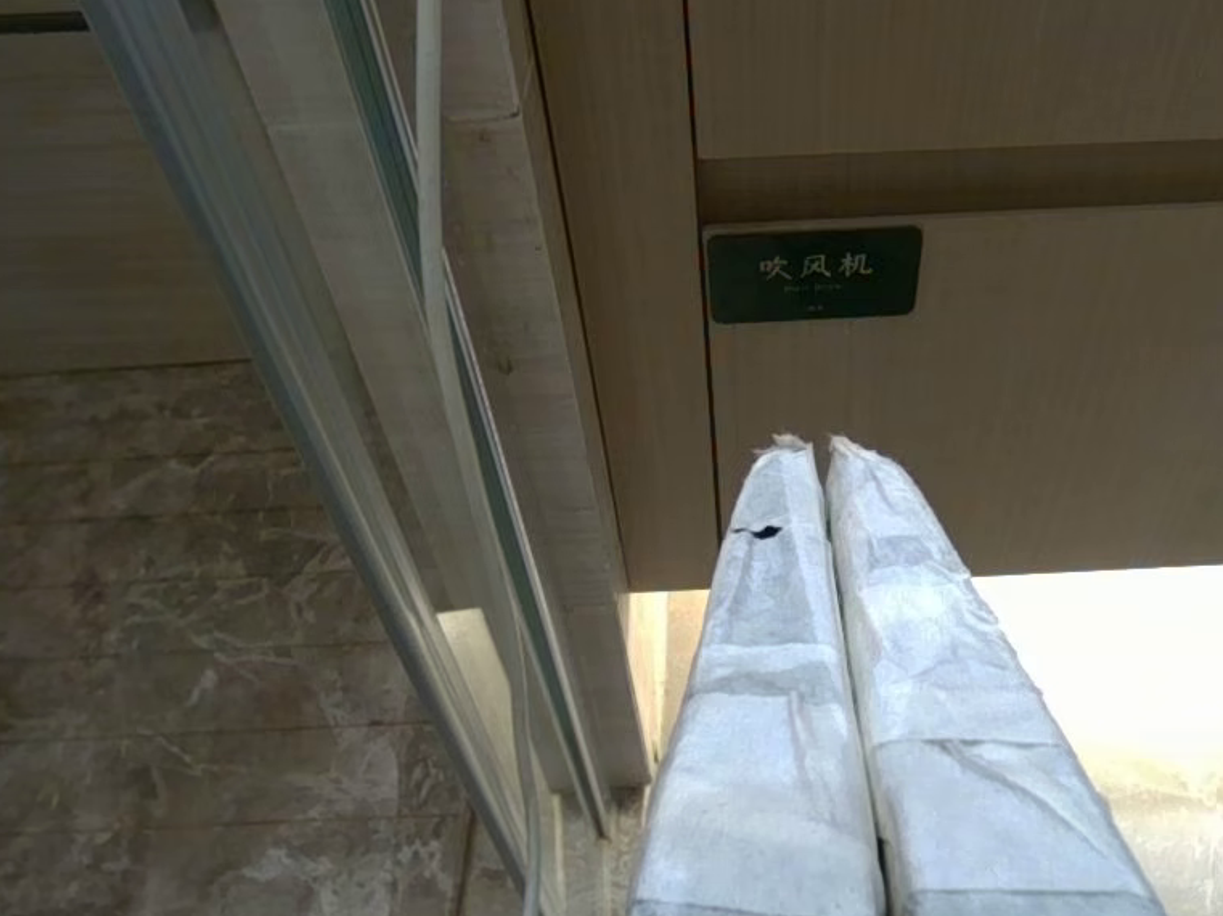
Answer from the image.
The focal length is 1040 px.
The span of the small black label along its longest direction is 0.101 meters.
Along the camera's viewing axis, the small black label is 0.488 meters out.
